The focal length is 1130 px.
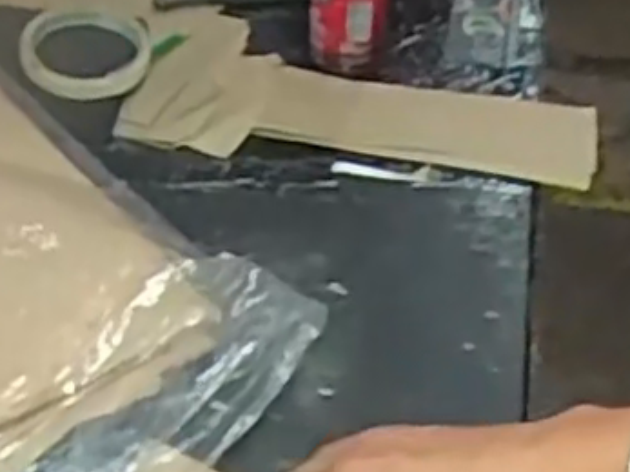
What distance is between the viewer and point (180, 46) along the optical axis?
2.898 ft

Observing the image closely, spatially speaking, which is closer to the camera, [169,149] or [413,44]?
[169,149]

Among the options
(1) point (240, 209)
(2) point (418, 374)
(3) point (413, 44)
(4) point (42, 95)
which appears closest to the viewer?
(2) point (418, 374)

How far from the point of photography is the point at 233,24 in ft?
3.059

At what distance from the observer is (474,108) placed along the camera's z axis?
840 millimetres

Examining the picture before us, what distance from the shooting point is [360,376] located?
0.642 m

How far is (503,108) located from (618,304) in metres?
1.115

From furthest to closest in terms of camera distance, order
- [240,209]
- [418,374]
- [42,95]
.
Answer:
1. [42,95]
2. [240,209]
3. [418,374]

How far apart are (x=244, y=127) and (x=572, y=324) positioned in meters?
1.134

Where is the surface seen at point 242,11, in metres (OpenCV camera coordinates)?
(-0.061, -0.190, 0.951)

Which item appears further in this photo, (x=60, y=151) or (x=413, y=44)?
(x=413, y=44)

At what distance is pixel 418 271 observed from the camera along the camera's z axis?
703mm

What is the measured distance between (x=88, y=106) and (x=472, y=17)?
0.326 metres

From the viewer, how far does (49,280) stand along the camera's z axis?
616 millimetres

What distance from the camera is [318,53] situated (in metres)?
0.879

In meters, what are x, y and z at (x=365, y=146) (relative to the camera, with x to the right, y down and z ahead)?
(0.036, -0.064, 0.804)

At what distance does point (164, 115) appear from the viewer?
32.28 inches

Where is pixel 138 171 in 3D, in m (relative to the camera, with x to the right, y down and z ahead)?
(-0.120, -0.044, 0.763)

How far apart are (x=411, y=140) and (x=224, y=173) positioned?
0.136 meters

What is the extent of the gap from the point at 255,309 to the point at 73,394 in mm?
100

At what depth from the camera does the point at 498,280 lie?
2.269 ft

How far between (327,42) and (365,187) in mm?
156
